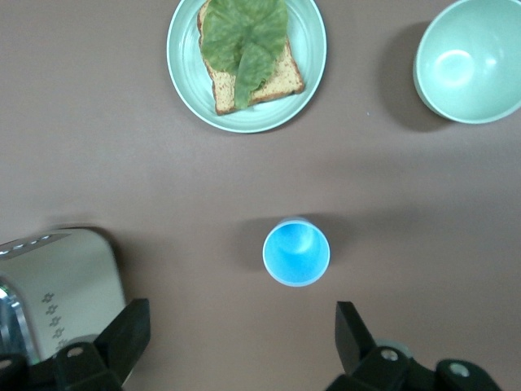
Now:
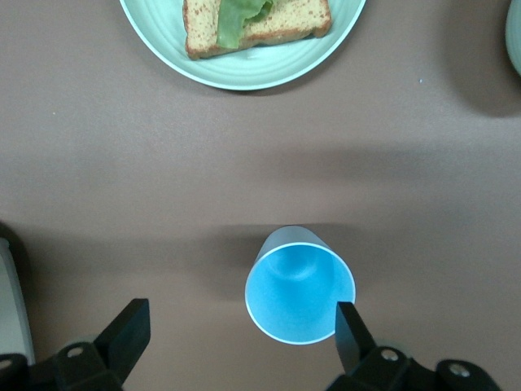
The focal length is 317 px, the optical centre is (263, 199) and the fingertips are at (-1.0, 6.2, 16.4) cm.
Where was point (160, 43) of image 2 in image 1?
[198, 107]
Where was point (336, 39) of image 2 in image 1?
[309, 93]
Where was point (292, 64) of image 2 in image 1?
[283, 112]
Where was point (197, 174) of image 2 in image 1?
[227, 187]
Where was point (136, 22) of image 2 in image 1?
[184, 98]
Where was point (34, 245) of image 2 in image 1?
[125, 242]
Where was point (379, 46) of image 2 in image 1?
[338, 94]
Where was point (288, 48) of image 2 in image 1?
[279, 102]
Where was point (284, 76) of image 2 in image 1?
[278, 121]
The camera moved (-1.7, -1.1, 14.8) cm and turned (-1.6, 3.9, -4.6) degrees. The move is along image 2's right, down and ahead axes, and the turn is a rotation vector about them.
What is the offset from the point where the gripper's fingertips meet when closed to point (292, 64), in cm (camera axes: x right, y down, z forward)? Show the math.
In image 1: (283, 112)
Lens distortion: small
Corrected for the turn = (283, 112) rotated by (1.6, -3.9, 4.6) degrees = (269, 104)
Disparity in y = 104 - 64 = 40 px
Pixels from centre = 104 - 199 = -95 px
Depth = (focal length × move down - pixels from centre × move ahead) / disparity = (317 × (-1.1) - (-95) × 14.8) / 40 = (-348.7 - (-1406)) / 40 = 1057.3 / 40 = 26.4 cm
Right of the camera = (x - centre x) × depth / focal length = (292 - 263) × 26.4 / 317 = 2.4 cm
Down from the camera = (y - centre y) × depth / focal length = (64 - 199) × 26.4 / 317 = -11.2 cm
From the fingertips = (right, down, depth) - fingertips = (2.4, -11.2, 26.4) - (-1.0, 6.2, 16.4) = (3.4, -17.4, 10.0) cm
Between the fingers? no
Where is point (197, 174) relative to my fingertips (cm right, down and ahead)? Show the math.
In image 1: (227, 187)
Lens distortion: small
Corrected for the turn = (227, 187) rotated by (1.6, -3.9, 4.6) degrees = (206, 174)
Disparity in x = 206 - 197 = 9 px, too small to triangulate
Estimated depth ≈ 28.9 cm
Right of the camera = (x - centre x) × depth / focal length = (197 - 263) × 28.9 / 317 = -6.0 cm
Down from the camera = (y - centre y) × depth / focal length = (174 - 199) × 28.9 / 317 = -2.3 cm
From the fingertips = (right, down, depth) - fingertips = (-6.0, -2.3, 28.9) - (-1.0, 6.2, 16.4) = (-5.0, -8.5, 12.5) cm
Between the fingers? no
